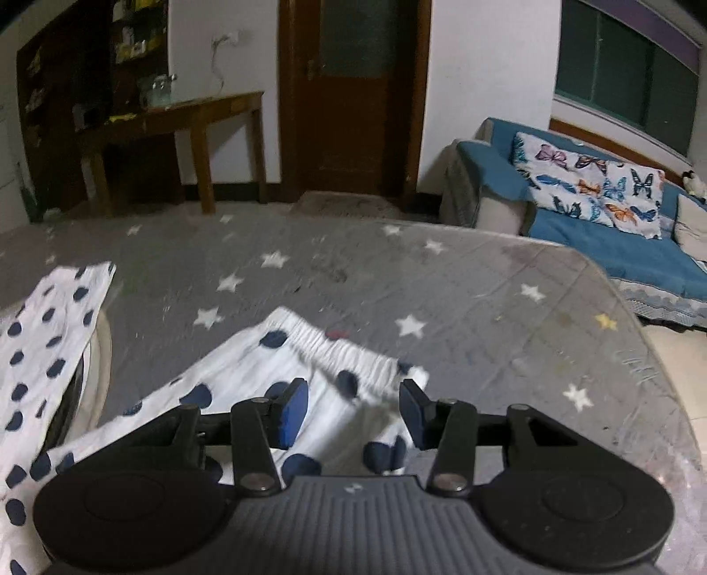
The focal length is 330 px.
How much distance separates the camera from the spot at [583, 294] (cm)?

28.3 centimeters

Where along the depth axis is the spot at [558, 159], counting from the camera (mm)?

1440 millimeters

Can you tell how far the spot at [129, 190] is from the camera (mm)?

2171 millimeters

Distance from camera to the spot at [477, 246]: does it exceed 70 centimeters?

no

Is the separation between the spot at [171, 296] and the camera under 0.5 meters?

yes

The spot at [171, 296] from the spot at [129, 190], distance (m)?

2.746 meters

